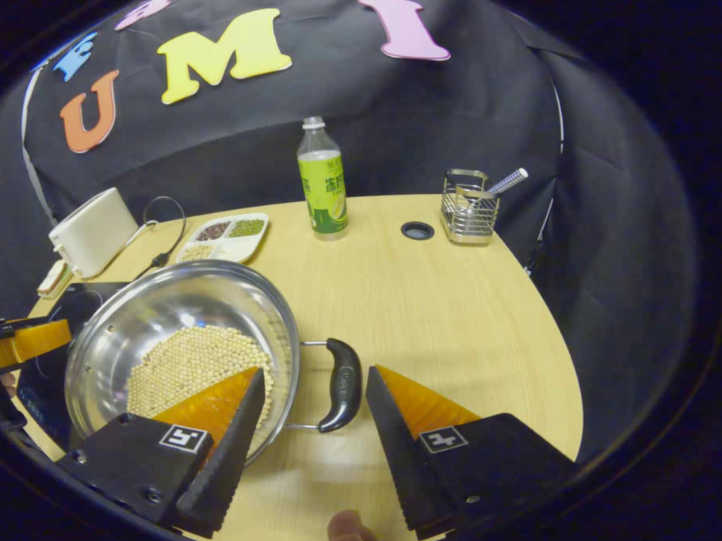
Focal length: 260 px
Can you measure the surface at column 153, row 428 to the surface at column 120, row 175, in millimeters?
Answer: 881 mm.
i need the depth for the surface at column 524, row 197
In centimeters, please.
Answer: 64.3 cm.
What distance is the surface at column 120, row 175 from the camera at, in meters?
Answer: 0.471 m.
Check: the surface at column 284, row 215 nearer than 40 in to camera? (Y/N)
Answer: Y.
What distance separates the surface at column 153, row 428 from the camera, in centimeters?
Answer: 5.0 cm.
